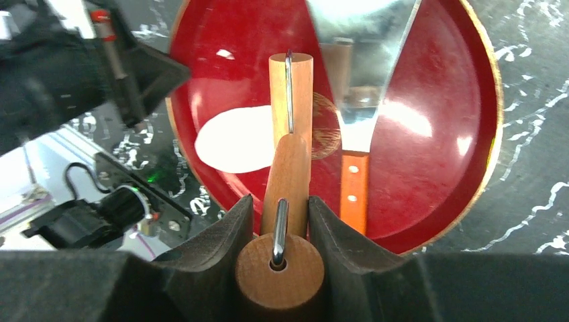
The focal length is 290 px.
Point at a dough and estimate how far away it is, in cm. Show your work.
Location: (233, 145)
Endpoints: (231, 110), (237, 173)
Span in the image = √((237 - 231)² + (173 - 110)²) = 63 px
True span ≈ 7.3 cm
Distance = focal length × true span / span in the image = 290 × 7.3 / 63 = 33.6 cm
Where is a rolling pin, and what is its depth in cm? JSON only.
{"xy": [279, 266], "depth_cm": 7.9}
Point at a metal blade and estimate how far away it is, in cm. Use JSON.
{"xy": [362, 27], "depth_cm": 22.2}
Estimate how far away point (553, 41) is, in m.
0.181
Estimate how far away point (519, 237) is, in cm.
24.5
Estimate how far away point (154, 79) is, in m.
0.267
